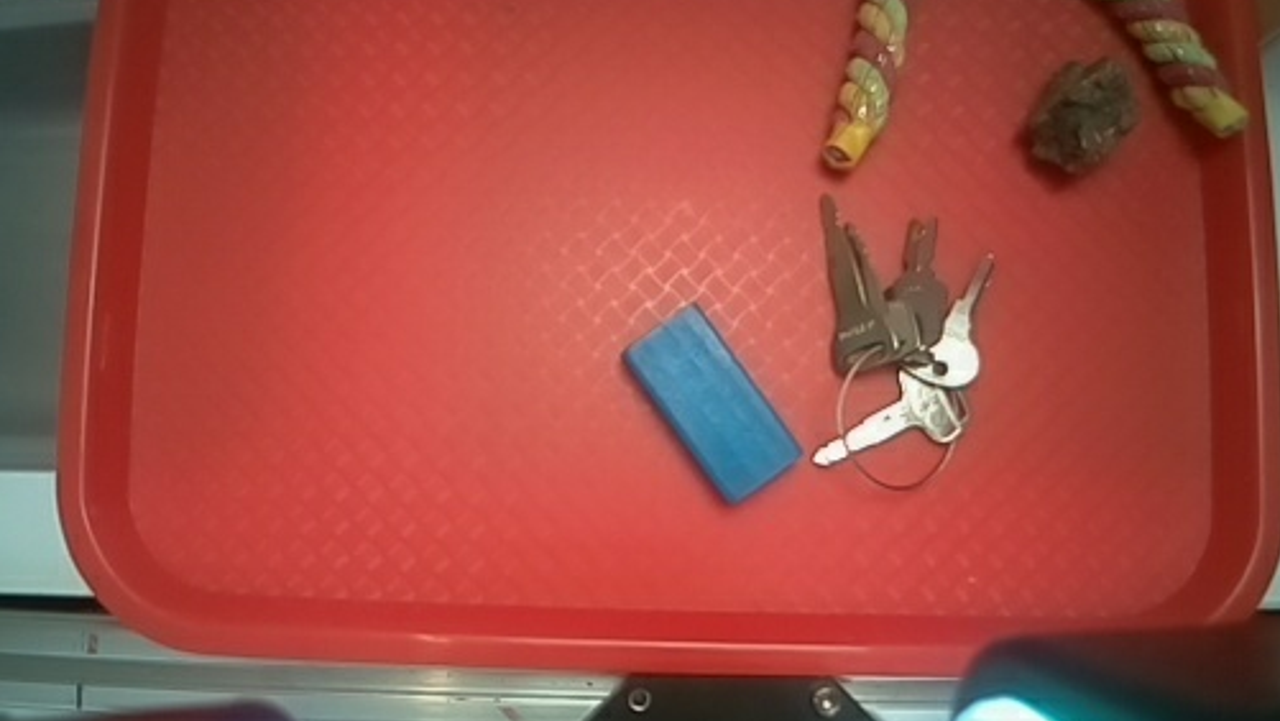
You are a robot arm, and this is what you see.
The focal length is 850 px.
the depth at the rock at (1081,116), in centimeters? 27.3
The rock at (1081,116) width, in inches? 1.5
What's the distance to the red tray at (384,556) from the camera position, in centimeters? 28.7
